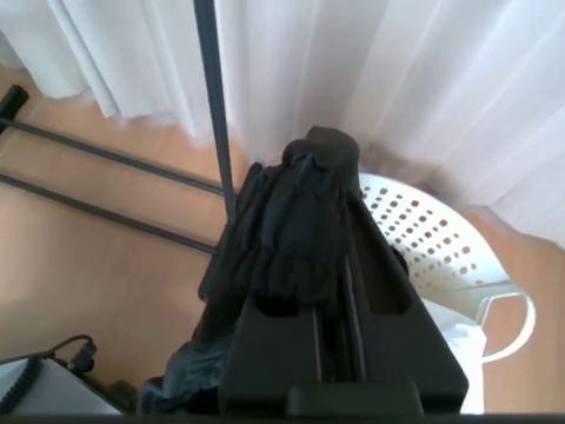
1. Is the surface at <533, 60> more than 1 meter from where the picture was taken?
no
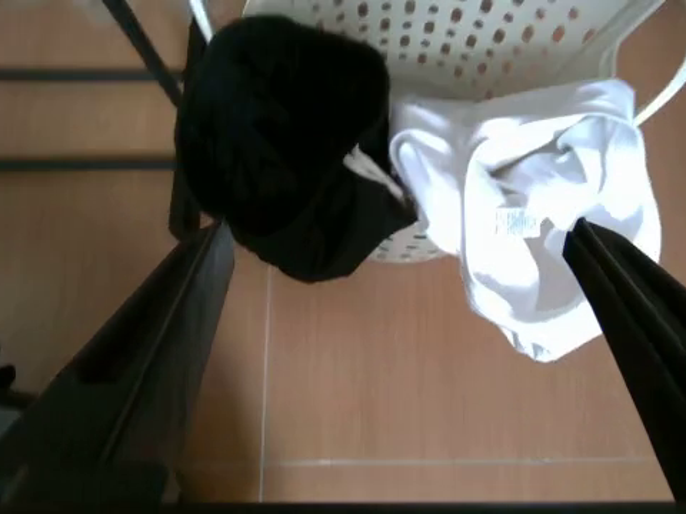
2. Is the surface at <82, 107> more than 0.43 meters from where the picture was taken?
yes
